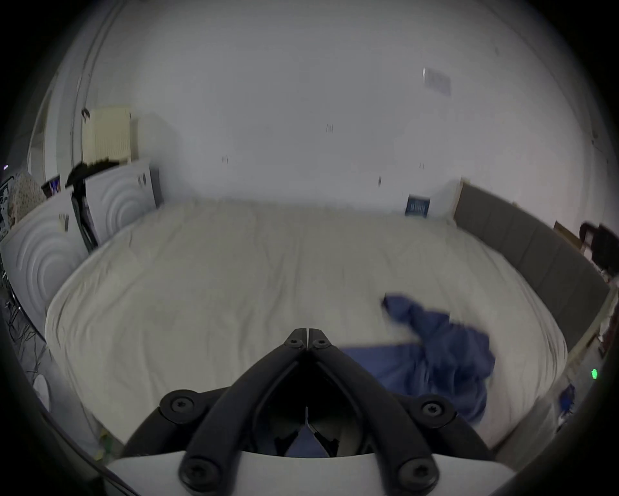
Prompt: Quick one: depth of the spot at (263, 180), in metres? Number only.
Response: 1.067

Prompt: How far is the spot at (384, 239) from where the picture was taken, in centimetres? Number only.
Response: 68.7

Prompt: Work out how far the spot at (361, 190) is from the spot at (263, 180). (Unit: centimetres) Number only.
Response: 61.4

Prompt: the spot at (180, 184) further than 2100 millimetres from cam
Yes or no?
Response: no

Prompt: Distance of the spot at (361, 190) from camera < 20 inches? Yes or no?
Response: no

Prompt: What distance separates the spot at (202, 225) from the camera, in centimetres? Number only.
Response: 69.2

